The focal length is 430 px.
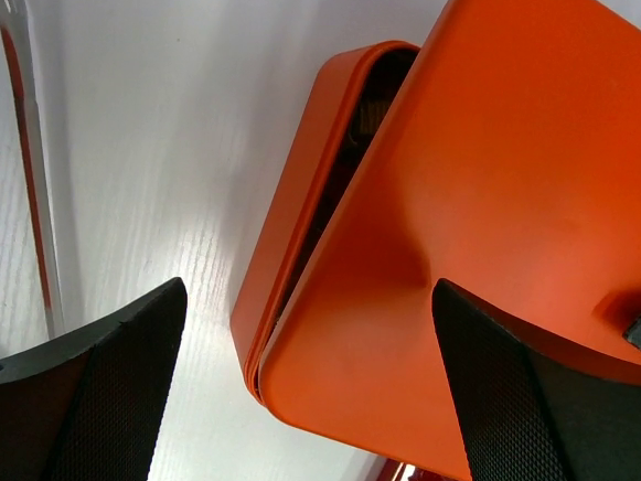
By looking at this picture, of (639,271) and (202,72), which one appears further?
(202,72)

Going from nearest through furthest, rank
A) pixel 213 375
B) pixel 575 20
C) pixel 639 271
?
pixel 575 20, pixel 639 271, pixel 213 375

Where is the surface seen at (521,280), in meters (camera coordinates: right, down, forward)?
(0.074, 0.015, 0.158)

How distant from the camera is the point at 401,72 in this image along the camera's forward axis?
7.36 inches

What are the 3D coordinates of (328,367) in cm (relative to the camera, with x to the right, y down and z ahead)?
(0.3, 4.8, 16.2)

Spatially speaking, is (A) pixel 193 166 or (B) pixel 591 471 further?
(A) pixel 193 166

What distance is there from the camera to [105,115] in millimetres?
203

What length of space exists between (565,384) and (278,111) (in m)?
0.19

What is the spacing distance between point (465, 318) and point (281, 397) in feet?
0.26

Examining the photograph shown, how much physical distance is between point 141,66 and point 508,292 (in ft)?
0.62

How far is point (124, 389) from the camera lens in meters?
0.10

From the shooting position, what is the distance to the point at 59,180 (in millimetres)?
205

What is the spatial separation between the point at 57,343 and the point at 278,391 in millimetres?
90

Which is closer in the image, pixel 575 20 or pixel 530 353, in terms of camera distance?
pixel 530 353

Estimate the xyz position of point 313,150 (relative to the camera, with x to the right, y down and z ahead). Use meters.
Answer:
(-0.003, -0.041, 0.197)

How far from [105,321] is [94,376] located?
2.2 cm

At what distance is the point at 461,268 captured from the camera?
15.4 centimetres

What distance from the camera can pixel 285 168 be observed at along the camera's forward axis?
23.4cm

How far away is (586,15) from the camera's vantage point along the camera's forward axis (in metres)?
0.14

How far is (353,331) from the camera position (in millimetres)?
157

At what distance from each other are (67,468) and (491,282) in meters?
0.14

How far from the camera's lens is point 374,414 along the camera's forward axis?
0.562ft

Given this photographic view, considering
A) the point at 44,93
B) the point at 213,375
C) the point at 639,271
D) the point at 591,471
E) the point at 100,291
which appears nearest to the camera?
the point at 591,471
